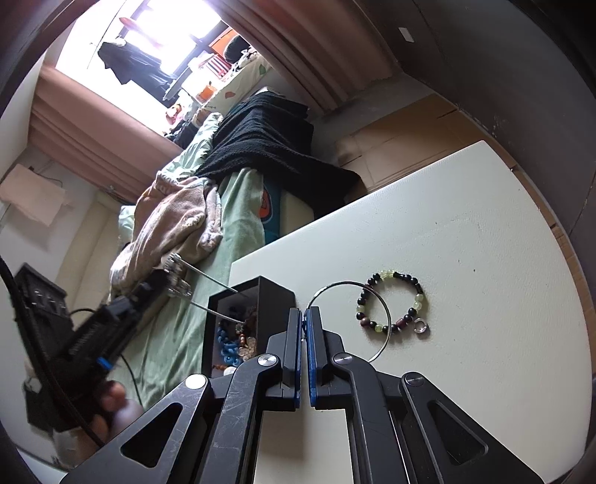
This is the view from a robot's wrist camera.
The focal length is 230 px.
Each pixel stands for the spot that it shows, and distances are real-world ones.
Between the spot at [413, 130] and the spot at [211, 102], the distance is 133.1cm.
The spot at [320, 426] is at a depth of 17.9cm.
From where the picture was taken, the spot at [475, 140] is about 61.0cm away.
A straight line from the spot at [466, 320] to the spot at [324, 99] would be 149.0cm long.
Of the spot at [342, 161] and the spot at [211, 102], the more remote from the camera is the spot at [211, 102].
